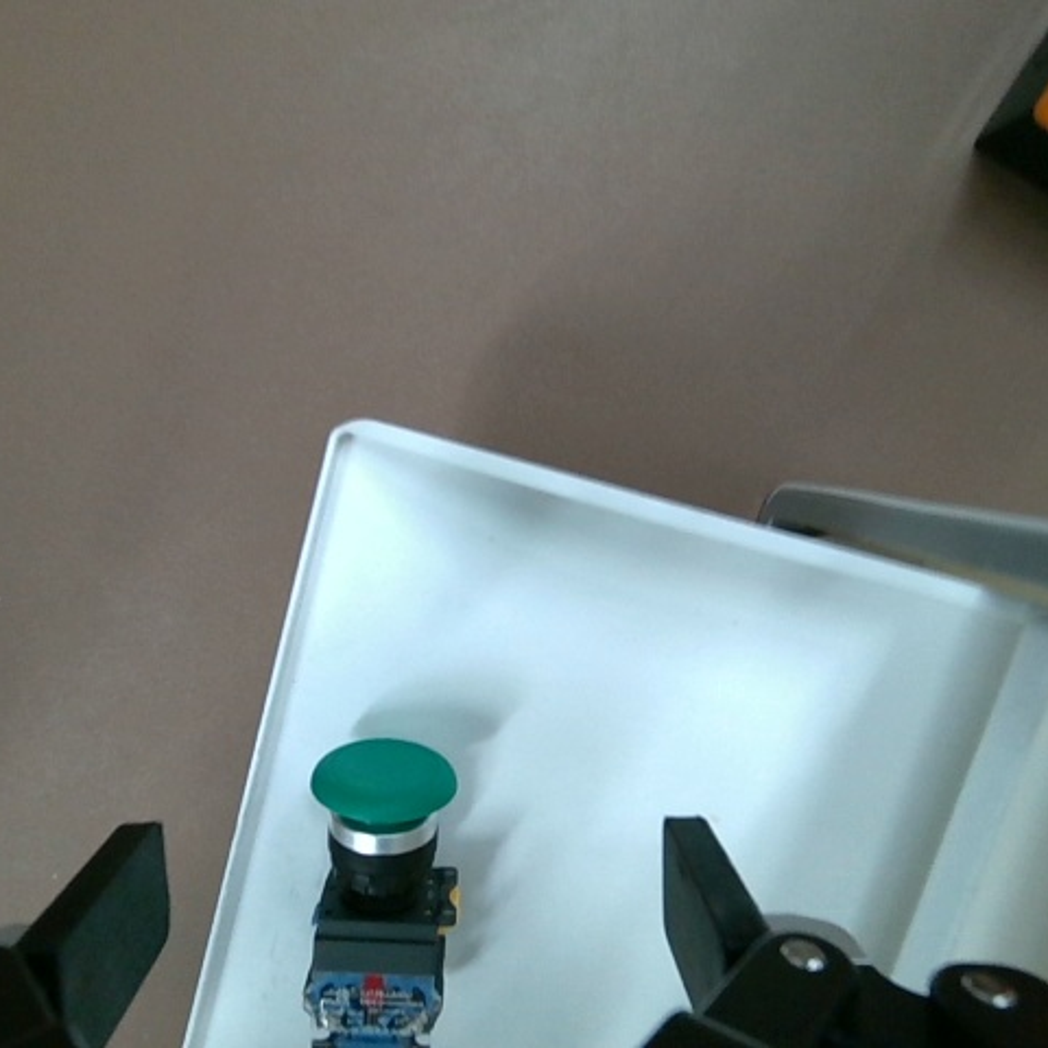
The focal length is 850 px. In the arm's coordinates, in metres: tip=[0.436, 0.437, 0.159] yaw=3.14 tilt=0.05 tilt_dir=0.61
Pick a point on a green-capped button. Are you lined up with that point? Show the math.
Green-capped button: at (380, 784)
Where the gripper would land: (439, 704)
Gap right in the image ≈ -0.014 m
Gap up in the image ≈ -0.012 m
Image right, in the arm's axes = (cos(yaw), sin(yaw)) = (cos(3.14), sin(3.14)) = (-1.000, 0.002)
Image up, in the arm's axes = (-sin(yaw), cos(yaw)) = (-0.002, -1.000)
Move = gap right * image right + gap up * image up = -0.014 * (-1.000, 0.002) + (-0.012) * (-0.002, -1.000) = (0.014, 0.012) m
New position = tip + move = (0.436, 0.437) + (0.014, 0.012) = (0.450, 0.449) m
Length of the move = sqrt(0.014^2 + 0.012^2) = 0.018 m
Lined up (within 0.02 m)? 0.018 < 0.02, so yes
